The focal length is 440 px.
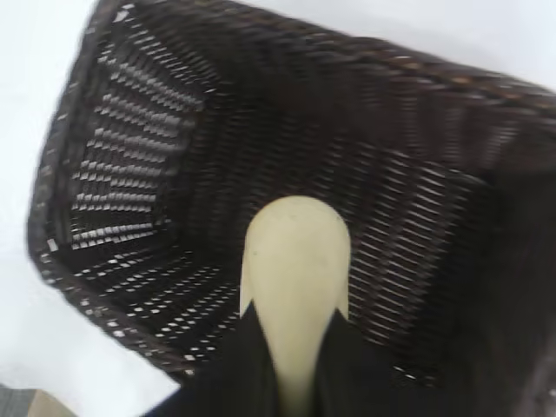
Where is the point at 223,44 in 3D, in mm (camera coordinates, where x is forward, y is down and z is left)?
(254, -88, 33)

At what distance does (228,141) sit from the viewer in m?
0.326

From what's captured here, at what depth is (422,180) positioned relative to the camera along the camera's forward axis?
27.8 centimetres

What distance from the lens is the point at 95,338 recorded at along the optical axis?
352 millimetres

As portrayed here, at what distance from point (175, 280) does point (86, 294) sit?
0.054m

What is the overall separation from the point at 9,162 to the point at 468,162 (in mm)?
384

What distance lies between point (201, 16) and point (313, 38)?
6.4cm

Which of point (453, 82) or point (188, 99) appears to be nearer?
point (453, 82)

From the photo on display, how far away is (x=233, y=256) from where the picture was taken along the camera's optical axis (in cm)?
31.3

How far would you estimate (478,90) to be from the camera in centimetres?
18.0

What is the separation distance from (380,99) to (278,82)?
0.240 feet

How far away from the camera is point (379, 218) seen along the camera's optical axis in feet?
0.932

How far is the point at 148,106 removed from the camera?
11.90 inches

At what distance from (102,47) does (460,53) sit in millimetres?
221

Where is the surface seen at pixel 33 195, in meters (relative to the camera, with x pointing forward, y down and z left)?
(0.274, -0.002, 0.151)

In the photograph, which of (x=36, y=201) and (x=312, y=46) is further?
(x=36, y=201)

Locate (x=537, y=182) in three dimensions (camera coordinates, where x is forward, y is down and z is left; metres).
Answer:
(0.212, -0.008, -0.120)

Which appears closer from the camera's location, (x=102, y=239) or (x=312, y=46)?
(x=312, y=46)

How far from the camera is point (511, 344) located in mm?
190

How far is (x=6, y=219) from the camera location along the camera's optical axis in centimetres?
40.3

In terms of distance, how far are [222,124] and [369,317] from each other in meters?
0.170
